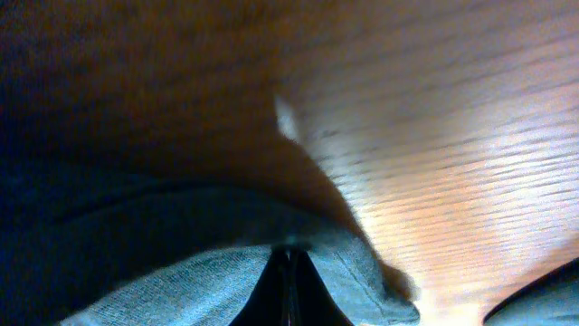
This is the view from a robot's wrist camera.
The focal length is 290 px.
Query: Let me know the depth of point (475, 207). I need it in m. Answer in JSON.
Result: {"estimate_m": 0.084}
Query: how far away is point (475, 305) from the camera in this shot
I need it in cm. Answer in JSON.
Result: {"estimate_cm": 18.8}
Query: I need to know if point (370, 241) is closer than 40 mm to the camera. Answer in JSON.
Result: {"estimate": false}
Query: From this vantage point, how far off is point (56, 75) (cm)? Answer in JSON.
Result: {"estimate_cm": 4.2}
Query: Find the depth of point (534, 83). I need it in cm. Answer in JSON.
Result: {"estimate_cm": 5.0}
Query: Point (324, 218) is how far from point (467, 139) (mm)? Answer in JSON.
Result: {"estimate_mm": 40}
